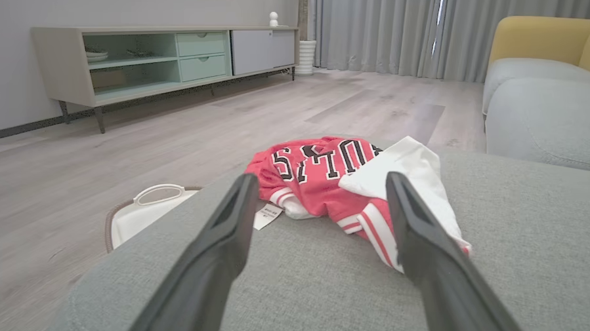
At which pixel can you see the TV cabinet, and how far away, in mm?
(163, 58), 1899 mm

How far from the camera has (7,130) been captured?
5.343 ft

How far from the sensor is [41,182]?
4.015ft

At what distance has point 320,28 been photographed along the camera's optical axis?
3.939 meters

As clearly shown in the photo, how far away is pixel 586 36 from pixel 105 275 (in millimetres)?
3053

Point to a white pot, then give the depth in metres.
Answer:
[305, 57], 3.343 metres

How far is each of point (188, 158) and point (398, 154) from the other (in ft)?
4.050

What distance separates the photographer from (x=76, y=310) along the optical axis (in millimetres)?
263

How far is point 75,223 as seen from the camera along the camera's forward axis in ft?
3.269

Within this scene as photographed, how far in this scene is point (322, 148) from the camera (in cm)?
39.0

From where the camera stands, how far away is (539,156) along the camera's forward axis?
61.3cm

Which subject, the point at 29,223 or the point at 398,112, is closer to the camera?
the point at 29,223

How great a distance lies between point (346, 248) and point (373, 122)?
170.3cm

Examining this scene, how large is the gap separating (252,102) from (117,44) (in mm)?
877

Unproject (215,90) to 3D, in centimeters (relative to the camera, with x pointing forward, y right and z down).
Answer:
(270.2, -65.2, -62.9)

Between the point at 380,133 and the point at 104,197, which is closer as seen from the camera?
the point at 104,197

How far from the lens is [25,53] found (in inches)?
63.53

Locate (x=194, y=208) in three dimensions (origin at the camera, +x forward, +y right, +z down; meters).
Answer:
(0.371, -0.112, 0.048)
